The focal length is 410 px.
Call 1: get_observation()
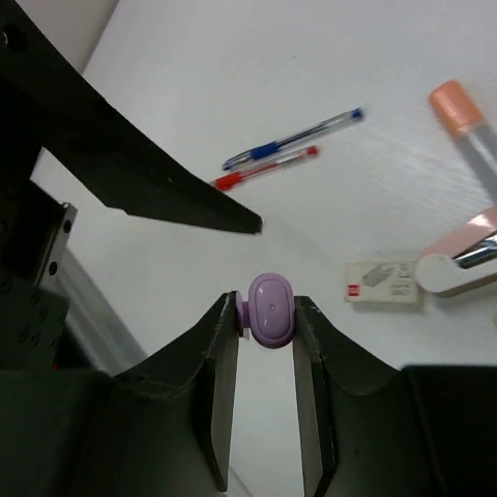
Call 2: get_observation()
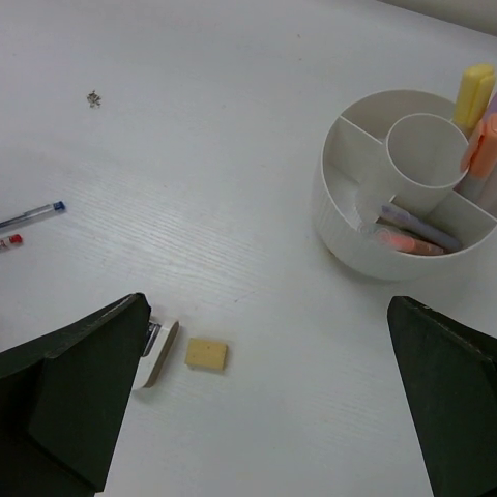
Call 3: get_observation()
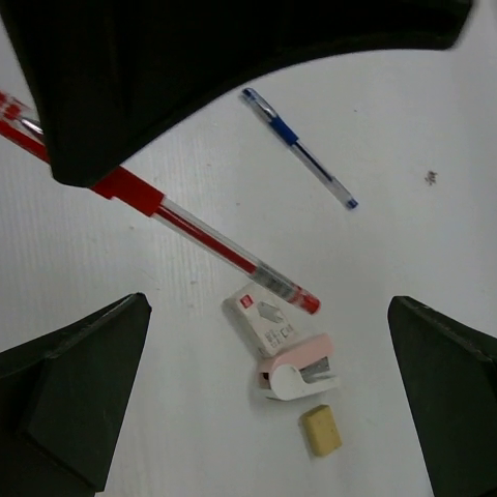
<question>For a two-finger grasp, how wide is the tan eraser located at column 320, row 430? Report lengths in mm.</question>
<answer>Best guess: 24 mm.</answer>
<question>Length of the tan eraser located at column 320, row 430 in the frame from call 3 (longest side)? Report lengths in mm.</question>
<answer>Looks like 35 mm.</answer>
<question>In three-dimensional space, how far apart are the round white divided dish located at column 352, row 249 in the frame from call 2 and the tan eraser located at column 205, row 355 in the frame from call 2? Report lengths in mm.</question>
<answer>Close to 149 mm.</answer>
